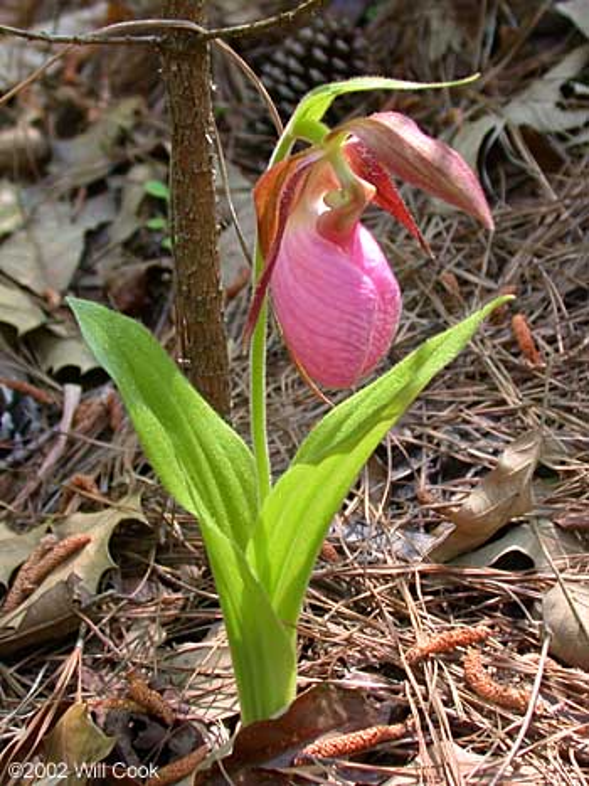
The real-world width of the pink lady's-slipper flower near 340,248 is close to 8.0 centimetres.
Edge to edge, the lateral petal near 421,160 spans 1.7 centimetres.
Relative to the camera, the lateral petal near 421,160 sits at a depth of 53.1 centimetres.
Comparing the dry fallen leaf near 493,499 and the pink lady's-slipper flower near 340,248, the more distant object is the dry fallen leaf.
